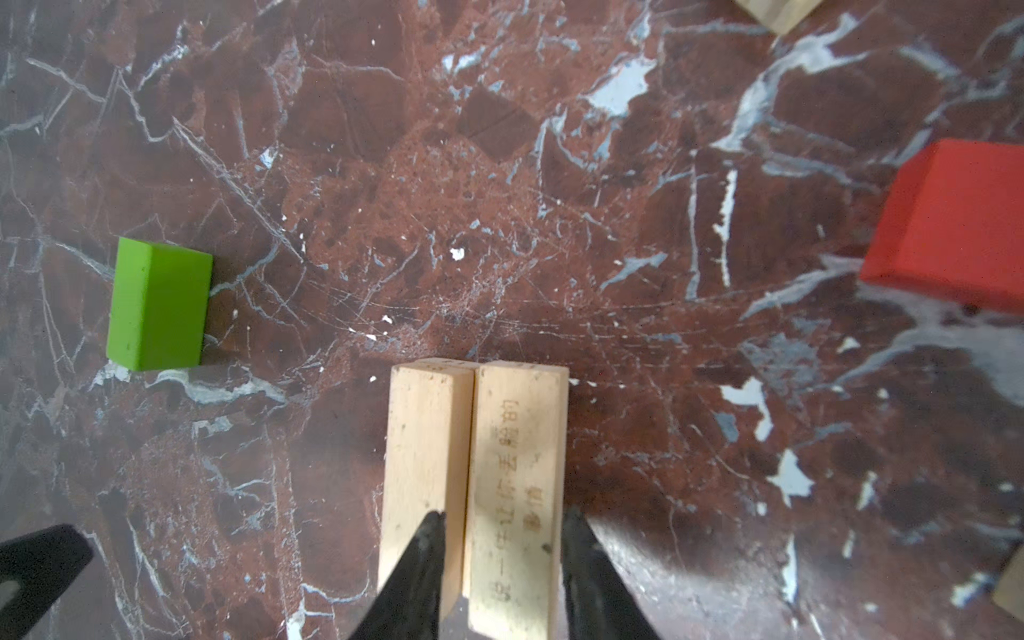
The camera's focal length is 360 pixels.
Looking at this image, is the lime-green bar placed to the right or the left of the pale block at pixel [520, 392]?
left
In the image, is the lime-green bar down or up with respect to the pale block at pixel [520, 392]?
up
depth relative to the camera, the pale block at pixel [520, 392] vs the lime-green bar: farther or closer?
closer
